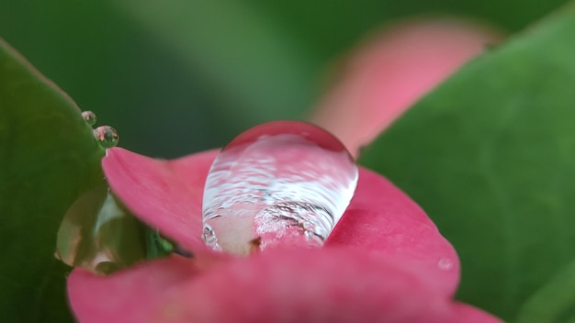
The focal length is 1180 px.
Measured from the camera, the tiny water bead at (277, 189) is 39 millimetres away.
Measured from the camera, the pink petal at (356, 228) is 38 millimetres away.
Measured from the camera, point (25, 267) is 41 millimetres away.
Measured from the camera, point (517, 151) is 52 millimetres away.
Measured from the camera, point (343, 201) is 40 millimetres away.
